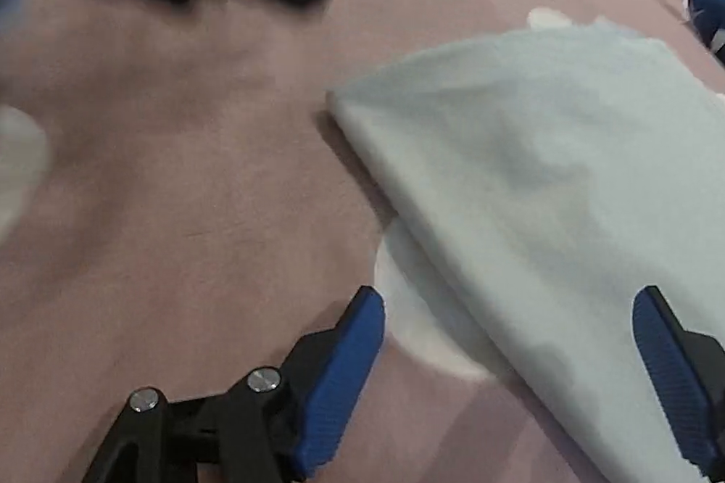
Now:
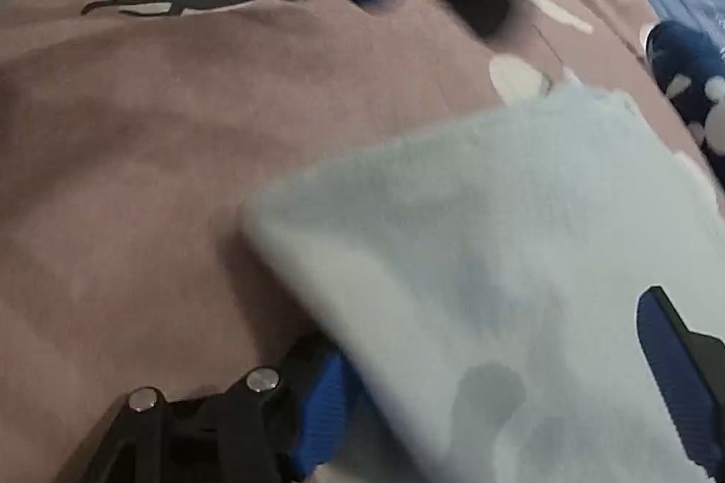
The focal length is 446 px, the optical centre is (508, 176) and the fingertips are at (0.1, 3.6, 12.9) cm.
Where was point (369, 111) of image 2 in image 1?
[425, 39]
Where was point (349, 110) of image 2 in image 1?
[409, 37]
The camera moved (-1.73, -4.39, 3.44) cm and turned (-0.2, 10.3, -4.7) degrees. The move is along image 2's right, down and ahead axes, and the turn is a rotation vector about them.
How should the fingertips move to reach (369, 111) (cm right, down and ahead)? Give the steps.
Same point in image 1: (425, 39)
Lens distortion: small
Without the rotation = (425, 39) rotated by (0.2, -10.3, 4.7) degrees = (351, 20)
Shift in y = 20 - 111 = -91 px
Pixels from centre = 20 - 176 = -156 px
Depth = (focal length · move down - pixels from centre · move ahead) / shift = (446 · (-4.39) - (-156) · 3.44) / (-91) = (-1957.94 - (-536.64)) / (-91) = -1421.3 / (-91) = 15.6 cm
Right of the camera ≈ -5.1 cm
Down from the camera ≈ -2.4 cm
Offset = (right, down, depth) - fingertips = (-5.1, -2.4, 15.6) - (0.1, 3.6, 12.9) = (-5.2, -6.0, 2.7) cm
If I closed now, would that point be between the fingertips? no
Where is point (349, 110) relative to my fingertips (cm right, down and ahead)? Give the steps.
Same point in image 1: (409, 37)
Lens distortion: small
Without the rotation = (409, 37) rotated by (0.2, -10.3, 4.7) degrees = (333, 16)
Shift in y = 16 - 110 = -94 px
Pixels from centre = 16 - 176 = -160 px
Depth = (focal length · move down - pixels from centre · move ahead) / shift = (446 · (-4.39) - (-160) · 3.44) / (-94) = (-1957.94 - (-550.4)) / (-94) = -1407.54 / (-94) = 15.0 cm
Right of the camera ≈ -5.6 cm
Down from the camera ≈ -2.3 cm
Offset = (right, down, depth) - fingertips = (-5.6, -2.3, 15.0) - (0.1, 3.6, 12.9) = (-5.7, -5.9, 2.1) cm
If I closed now, would that point be between the fingertips? no
